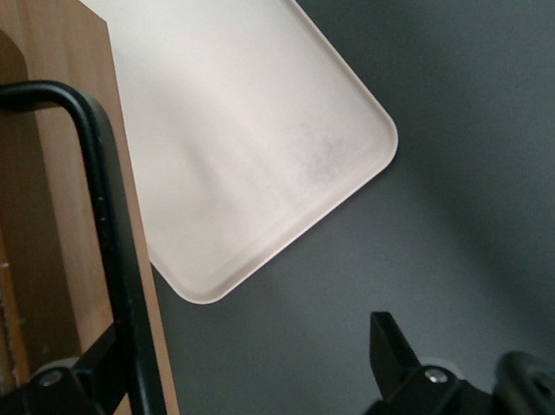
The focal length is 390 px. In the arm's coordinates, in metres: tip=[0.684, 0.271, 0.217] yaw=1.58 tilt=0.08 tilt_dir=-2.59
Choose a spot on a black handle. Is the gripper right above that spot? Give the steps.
Black handle: pixel (112, 237)
Where the gripper would land: (278, 227)
Offset right in the picture ≈ -0.040 m
Offset up in the picture ≈ 0.040 m, ignoring height (the point only appears below the landing spot because of the viewpoint)
Picture right, in the arm's axes = (cos(yaw), sin(yaw)) = (cos(1.58), sin(1.58)) = (-0.009, 1.000)
Picture up, in the arm's axes = (-sin(yaw), cos(yaw)) = (-1.000, -0.009)
Move = offset right * picture right + offset up * picture up = -0.040 * (-0.009, 1.000) + 0.040 * (-1.000, -0.009) = (-0.040, -0.040) m
Target = tip + move = (0.684, 0.271) + (-0.040, -0.040) = (0.644, 0.231) m
Length of the move = sqrt((-0.040)^2 + (-0.040)^2) = 0.057 m
Lined up (within 0.02 m)? 0.057 >= 0.02, so no
